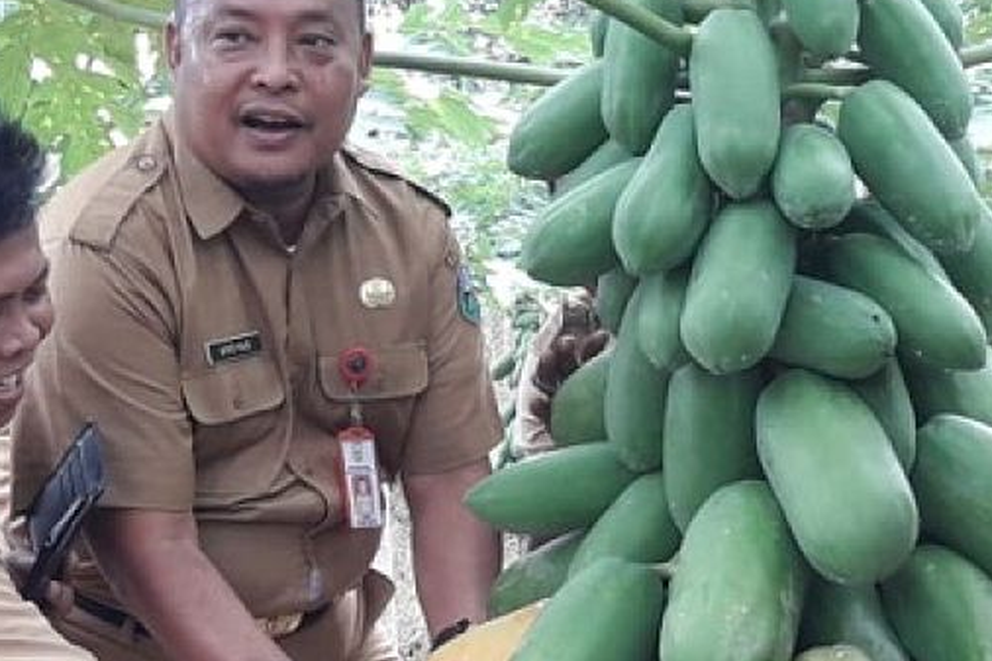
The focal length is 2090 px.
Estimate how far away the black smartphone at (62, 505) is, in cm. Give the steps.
Edges: (97, 434), (21, 594)
Actual size across the line of sight ≈ 22.6 cm
Size in the image = sqrt((97 - 21)^2 + (594 - 434)^2) = 177 px
Depth = focal length * actual size / size in the image = 2090 * 22.6 / 177 = 266.9 cm
